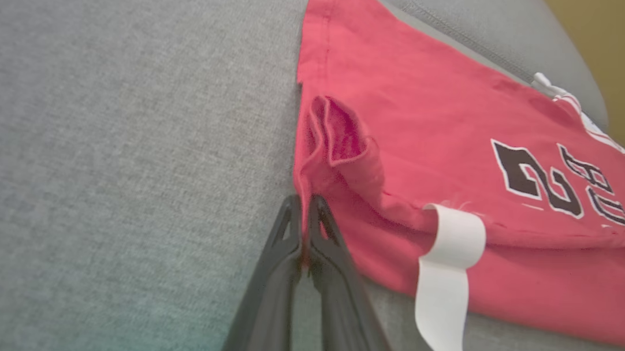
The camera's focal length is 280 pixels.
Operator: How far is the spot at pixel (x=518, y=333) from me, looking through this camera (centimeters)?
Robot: 13.3 centimeters.
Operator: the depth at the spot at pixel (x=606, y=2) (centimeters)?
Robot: 71.3 centimeters.
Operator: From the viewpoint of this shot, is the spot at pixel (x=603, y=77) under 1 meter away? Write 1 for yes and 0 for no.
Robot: 1
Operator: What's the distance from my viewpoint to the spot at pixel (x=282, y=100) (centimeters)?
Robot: 14.4 centimeters.
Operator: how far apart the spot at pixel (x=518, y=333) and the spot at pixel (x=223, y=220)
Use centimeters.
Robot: 14.8 centimeters.
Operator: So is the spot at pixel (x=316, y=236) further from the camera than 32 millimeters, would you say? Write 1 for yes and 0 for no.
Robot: 1
